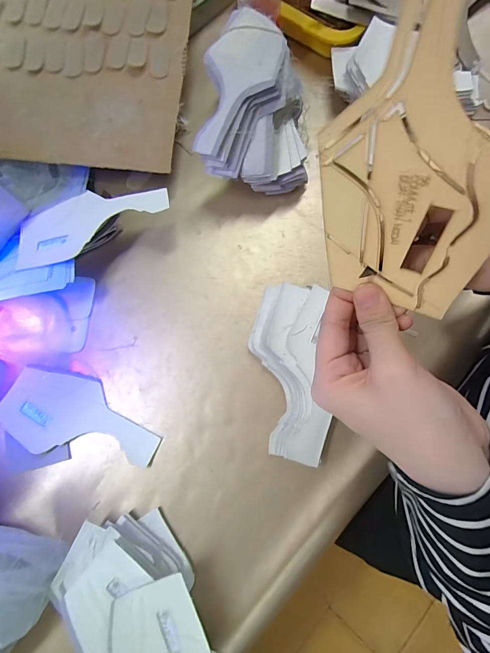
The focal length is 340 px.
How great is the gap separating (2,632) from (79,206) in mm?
377

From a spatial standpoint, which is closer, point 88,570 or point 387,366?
point 387,366

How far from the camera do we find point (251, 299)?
37.5 cm

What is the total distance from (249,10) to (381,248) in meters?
0.35

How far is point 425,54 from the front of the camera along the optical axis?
124mm

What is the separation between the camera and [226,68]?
33.8 cm

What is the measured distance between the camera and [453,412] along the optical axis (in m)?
0.16

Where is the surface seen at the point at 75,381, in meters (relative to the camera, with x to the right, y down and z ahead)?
(-0.178, 0.057, 0.351)

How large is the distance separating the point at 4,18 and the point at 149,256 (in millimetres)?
350

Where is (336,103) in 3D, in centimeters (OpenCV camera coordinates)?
(11.9, -29.1, 43.8)

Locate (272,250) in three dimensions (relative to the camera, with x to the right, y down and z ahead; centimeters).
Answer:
(3.2, -8.8, 38.9)

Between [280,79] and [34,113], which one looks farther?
[34,113]

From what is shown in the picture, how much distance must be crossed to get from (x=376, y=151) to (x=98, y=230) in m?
0.29

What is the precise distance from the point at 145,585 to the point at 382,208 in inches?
13.06

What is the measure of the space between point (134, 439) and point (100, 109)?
0.38m

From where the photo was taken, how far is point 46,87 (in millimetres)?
392

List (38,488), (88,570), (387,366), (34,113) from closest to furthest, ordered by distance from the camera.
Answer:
(387,366), (88,570), (38,488), (34,113)

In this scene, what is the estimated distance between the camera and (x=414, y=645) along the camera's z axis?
33.57 inches

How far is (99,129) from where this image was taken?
15.21 inches

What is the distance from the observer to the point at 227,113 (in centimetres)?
33.4

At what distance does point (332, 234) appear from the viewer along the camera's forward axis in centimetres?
18.0

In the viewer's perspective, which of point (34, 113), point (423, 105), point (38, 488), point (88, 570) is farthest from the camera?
point (34, 113)
